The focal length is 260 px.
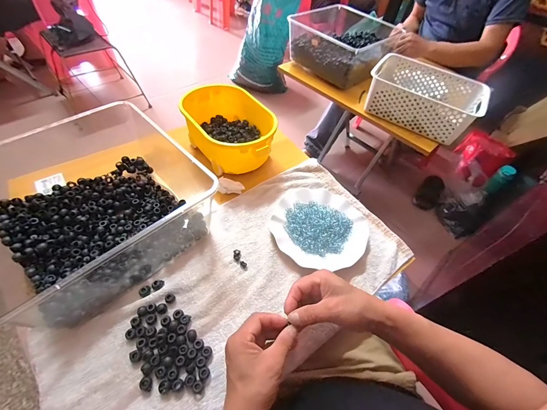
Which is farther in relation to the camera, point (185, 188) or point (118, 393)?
point (185, 188)

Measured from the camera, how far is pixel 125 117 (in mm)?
1531

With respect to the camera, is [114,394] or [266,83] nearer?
[114,394]

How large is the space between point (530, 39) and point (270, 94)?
1.352 meters

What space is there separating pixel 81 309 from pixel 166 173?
0.318 m

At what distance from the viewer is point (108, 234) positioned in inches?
18.46

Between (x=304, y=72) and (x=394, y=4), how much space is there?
1.109m

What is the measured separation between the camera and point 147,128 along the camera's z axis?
159.5 centimetres

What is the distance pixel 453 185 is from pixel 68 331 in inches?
57.75

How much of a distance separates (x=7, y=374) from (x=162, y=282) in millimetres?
739

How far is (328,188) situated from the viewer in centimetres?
60.4

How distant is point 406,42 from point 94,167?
1147mm

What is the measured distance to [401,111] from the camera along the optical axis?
0.764 metres

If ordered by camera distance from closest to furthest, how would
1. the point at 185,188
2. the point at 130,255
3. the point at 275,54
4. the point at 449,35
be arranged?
the point at 130,255
the point at 185,188
the point at 449,35
the point at 275,54

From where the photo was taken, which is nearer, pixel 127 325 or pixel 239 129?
pixel 127 325

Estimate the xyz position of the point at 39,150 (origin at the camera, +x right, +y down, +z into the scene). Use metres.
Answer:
(-1.167, -0.270, 1.319)

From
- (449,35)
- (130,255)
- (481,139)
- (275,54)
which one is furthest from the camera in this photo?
(275,54)

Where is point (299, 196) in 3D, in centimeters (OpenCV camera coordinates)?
(5.4, -1.9, 56.0)

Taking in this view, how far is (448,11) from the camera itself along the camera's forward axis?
1075mm

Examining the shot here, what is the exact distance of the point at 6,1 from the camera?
4.645 feet

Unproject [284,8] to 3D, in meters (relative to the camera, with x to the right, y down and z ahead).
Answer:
(0.059, -1.011, 1.362)

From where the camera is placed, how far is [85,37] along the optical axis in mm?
1246

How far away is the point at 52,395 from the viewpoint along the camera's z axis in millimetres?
340
